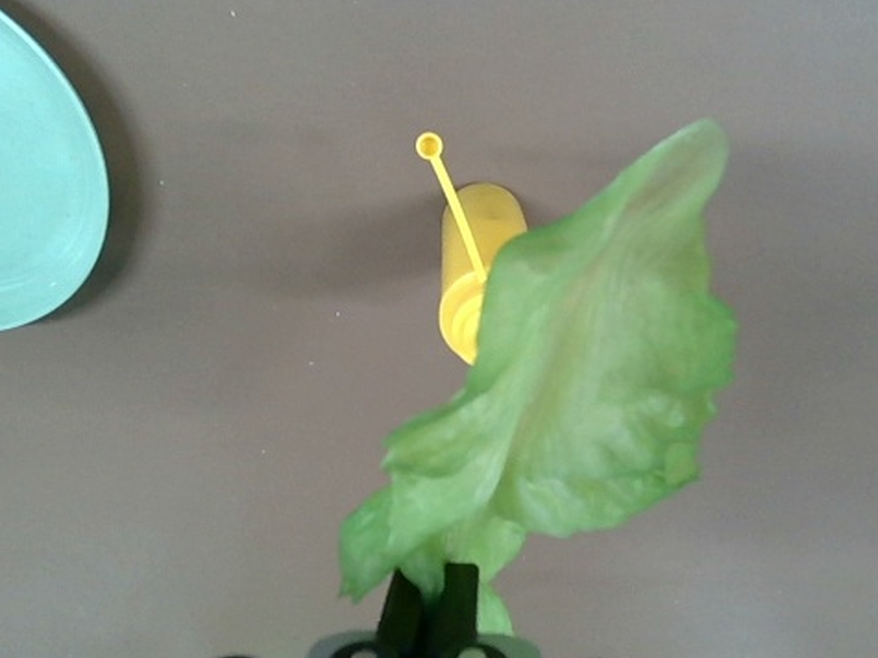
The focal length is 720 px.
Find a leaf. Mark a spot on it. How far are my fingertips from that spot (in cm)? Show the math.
Where the fingertips would meet: at (439, 607), depth ≈ 16.4 cm
Leaf: at (583, 407), depth ≈ 14.0 cm
Forward = object depth - fingertip depth = 14.0 - 16.4 = -2.4 cm
Right of the fingertips ≈ 3.0 cm
Down from the fingertips ≈ -4.8 cm
Total distance = sqrt(forward^2 + right^2 + down^2) = sqrt((-2.4)^2 + 3.0^2 + (-4.8)^2) = 6.1 cm
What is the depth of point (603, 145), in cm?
40.8
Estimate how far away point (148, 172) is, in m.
0.40
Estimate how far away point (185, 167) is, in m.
0.40
